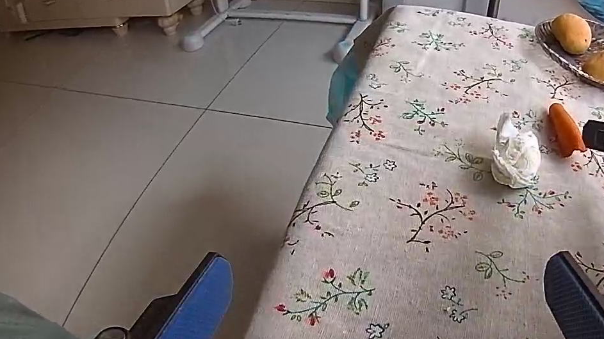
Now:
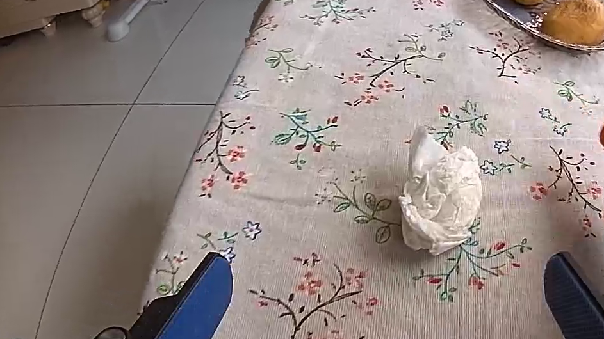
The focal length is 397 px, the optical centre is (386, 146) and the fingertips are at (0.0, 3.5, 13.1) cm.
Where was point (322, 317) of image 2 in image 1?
[439, 218]
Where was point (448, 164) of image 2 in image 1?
[521, 137]
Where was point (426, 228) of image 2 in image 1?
[509, 168]
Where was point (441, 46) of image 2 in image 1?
[512, 74]
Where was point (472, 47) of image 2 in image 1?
[533, 78]
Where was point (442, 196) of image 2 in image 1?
[518, 153]
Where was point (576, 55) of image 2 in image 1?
out of view
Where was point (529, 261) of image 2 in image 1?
[569, 205]
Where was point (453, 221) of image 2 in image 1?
[524, 169]
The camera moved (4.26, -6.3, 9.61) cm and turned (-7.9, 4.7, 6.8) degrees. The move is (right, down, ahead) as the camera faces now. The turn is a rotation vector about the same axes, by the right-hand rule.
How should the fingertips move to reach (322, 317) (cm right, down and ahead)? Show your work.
Match in image 1: (439, 218)
Lens distortion: too large to triangulate
Depth by eye ≈ 15.2 cm
Right of the camera ≈ -2.6 cm
Down from the camera ≈ 7.1 cm
From the fingertips = (right, down, depth) - fingertips = (-2.6, 7.1, 15.2) - (0.0, 3.5, 13.1) = (-2.6, 3.6, 2.1) cm
Between the fingers? no
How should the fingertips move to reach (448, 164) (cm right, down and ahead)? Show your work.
Match in image 1: (521, 137)
Lens distortion: small
Without the rotation = (521, 137) rotated by (7.9, -4.7, -6.8) degrees = (482, 69)
Shift in y = 69 - 164 = -95 px
Pixels from centre = 69 - 146 = -77 px
Depth = (focal length · move down - pixels from centre · move ahead) / shift = (397 · (-6.3) - (-77) · 9.61) / (-95) = (-2501.1 - (-739.97)) / (-95) = -1761.13 / (-95) = 18.5 cm
Right of the camera = (x - centre x) · depth / focal length = (448 - 386) · 18.5 / 397 = 2.9 cm
Down from the camera = (y - centre y) · depth / focal length = (164 - 146) · 18.5 / 397 = 0.8 cm
From the fingertips = (right, down, depth) - fingertips = (2.9, 0.8, 18.5) - (0.0, 3.5, 13.1) = (2.9, -2.7, 5.4) cm
Between the fingers? no
